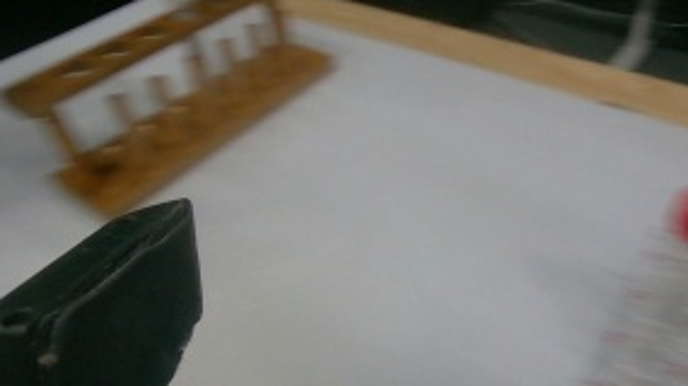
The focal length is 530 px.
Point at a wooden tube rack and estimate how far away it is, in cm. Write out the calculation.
Location: (114, 172)
Edge pixels: (61, 151), (288, 38)
Size in the image = sqrt((288 - 61)^2 + (151 - 38)^2) = 254 px
Physical size: about 19.3 cm
Depth = focal length * physical size / size in the image = 530 * 19.3 / 254 = 40.3 cm
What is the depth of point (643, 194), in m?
0.355
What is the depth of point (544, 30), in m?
1.845
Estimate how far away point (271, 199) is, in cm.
36.7
